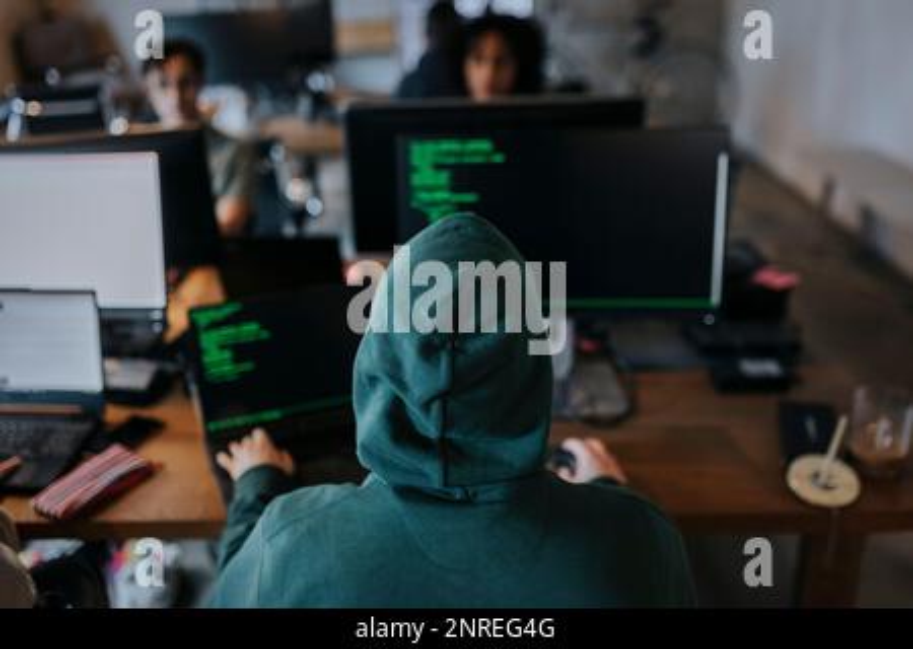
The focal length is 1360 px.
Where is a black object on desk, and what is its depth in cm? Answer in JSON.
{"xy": [806, 428], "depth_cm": 205.0}
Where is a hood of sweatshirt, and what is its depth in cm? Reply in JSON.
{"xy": [449, 378], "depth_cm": 144.9}
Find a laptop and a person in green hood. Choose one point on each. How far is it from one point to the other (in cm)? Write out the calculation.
Laptop: at (276, 372), depth ≈ 201.0 cm
Person in green hood: at (447, 483), depth ≈ 148.9 cm
Difference across the image ≈ 27.7 cm
Depth difference = 201.0 - 148.9 = 52.1 cm
Distance = √(difference across the image² + depth difference²) = √(27.7² + 52.1²) = 59.0 cm
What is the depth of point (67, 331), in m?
2.05
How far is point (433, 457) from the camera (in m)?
1.48
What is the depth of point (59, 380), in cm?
208.5
